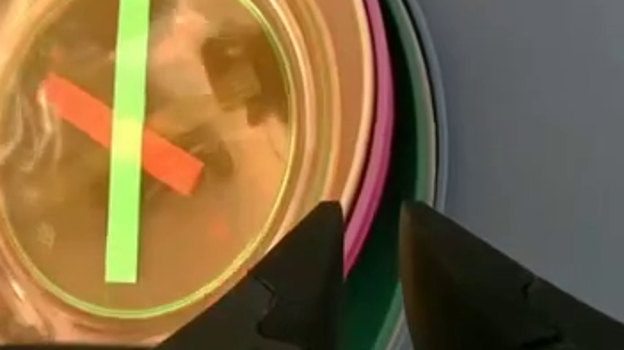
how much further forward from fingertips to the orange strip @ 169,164 ~77 millimetres.
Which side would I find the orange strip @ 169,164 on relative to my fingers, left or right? Left.
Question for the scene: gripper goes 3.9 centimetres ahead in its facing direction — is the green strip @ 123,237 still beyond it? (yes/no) Yes.
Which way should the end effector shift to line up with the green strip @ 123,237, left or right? Left.
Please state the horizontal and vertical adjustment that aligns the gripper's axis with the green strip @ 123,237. Left: 76 millimetres, down: 40 millimetres.
